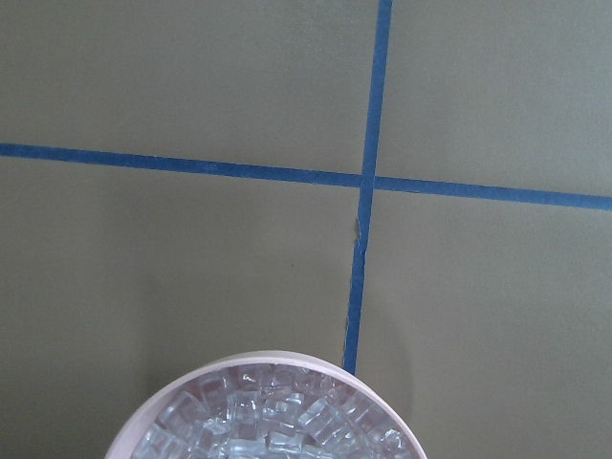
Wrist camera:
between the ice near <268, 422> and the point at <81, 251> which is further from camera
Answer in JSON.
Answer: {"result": "point at <81, 251>"}
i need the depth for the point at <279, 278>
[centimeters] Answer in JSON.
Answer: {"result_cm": 34.4}
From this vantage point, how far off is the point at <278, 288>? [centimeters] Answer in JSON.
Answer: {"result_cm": 34.4}
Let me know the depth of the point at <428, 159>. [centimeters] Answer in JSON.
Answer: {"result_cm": 33.9}
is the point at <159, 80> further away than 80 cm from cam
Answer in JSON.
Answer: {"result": false}
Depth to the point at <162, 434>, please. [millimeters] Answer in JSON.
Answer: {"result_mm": 285}
